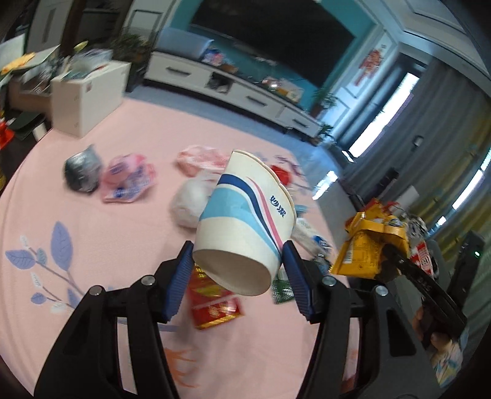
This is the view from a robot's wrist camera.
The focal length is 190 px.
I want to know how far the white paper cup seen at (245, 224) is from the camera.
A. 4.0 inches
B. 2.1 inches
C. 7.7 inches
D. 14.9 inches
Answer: A.
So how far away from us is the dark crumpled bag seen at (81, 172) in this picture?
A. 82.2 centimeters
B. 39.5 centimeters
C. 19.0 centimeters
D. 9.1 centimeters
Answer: C.
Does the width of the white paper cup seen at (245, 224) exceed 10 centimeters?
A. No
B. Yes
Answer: A.
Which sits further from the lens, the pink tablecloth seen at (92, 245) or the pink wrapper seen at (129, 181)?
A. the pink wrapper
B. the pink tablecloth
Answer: A.
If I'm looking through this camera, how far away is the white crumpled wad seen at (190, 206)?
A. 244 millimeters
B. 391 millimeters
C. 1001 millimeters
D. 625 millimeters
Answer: A.
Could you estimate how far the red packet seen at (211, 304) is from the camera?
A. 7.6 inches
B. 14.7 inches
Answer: A.
